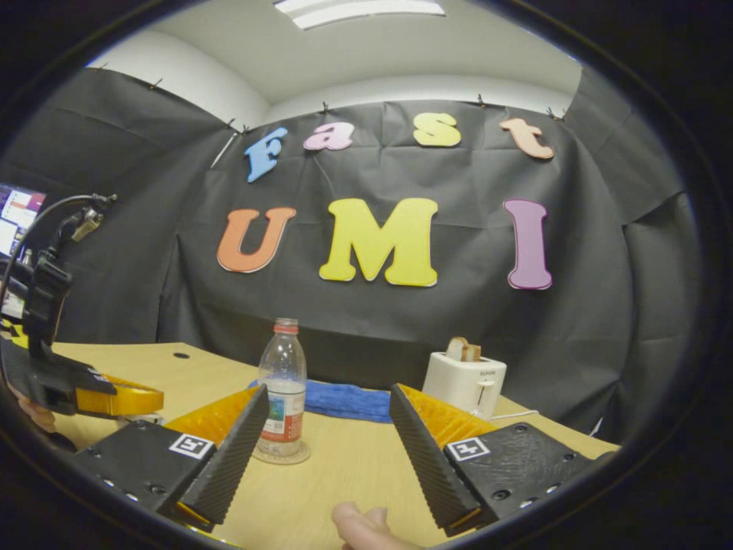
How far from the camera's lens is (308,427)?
342 mm

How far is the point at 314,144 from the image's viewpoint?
1.026m

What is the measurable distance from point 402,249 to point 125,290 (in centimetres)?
117.2

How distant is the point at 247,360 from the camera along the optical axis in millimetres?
750

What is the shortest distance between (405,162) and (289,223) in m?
0.529

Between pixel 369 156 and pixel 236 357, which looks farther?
pixel 369 156

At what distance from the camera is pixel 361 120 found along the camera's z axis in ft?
3.330

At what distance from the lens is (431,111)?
90.5cm

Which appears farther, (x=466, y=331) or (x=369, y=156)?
(x=369, y=156)

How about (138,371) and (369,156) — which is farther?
(369,156)

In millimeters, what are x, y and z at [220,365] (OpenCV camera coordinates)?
(-433, 313, 596)

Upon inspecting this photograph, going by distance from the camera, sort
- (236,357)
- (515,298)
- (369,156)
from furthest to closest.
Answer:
(369,156), (236,357), (515,298)

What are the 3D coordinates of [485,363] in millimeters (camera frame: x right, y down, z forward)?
(252, 201, 431)

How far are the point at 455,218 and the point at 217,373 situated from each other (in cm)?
87.0

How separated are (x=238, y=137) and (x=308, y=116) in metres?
0.595

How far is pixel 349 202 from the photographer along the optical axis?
84.3cm

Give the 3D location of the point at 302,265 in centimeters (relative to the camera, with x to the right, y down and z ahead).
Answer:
(-21.6, -3.8, 81.3)

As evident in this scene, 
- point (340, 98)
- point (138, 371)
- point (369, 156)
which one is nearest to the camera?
point (138, 371)

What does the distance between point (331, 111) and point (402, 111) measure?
0.432 meters

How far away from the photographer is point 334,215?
0.843m

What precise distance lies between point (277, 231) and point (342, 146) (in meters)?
0.540

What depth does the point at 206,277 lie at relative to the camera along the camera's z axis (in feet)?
2.845

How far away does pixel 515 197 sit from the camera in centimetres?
67.9
